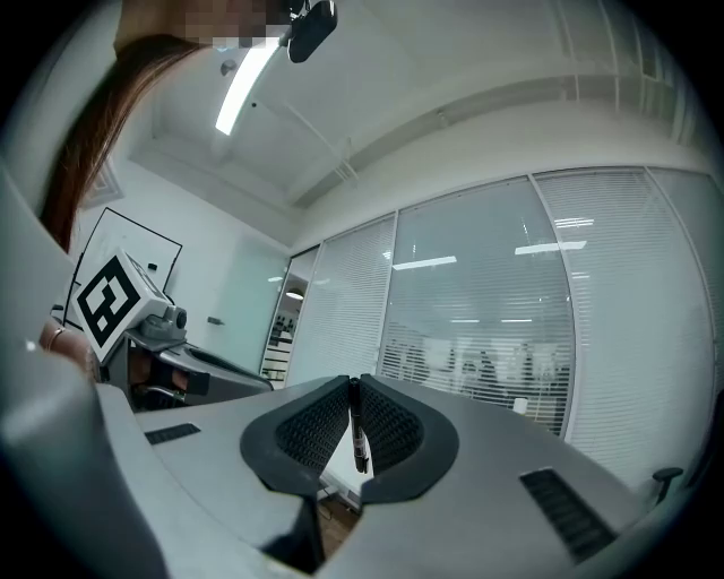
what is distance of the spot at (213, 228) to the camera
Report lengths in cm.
Depth: 190 centimeters.

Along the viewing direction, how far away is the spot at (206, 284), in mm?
1811 millimeters from the camera.

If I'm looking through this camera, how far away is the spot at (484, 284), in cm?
Looks like 83 centimeters.

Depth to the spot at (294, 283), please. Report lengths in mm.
Around 2656 millimeters.

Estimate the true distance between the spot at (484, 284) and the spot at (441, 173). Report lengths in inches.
They're about 43 inches apart.

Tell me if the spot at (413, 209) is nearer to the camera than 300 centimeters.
Yep

